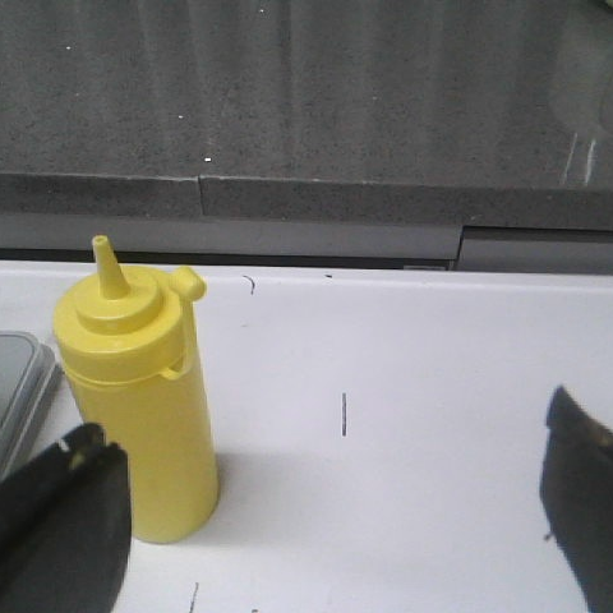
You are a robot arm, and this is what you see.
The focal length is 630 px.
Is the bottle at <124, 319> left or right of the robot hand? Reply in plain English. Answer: Relative to the gripper, the bottle at <124, 319> is on the left.
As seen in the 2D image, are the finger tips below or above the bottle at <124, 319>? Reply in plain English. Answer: In the 2D image, the finger tips are below the bottle at <124, 319>.
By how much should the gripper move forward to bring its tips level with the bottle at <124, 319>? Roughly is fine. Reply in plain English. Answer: The gripper's remaining advance to be level with the bottle at <124, 319> is 6 inches.
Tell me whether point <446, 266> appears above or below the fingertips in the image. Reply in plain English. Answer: In the image, point <446, 266> is above the fingertips.
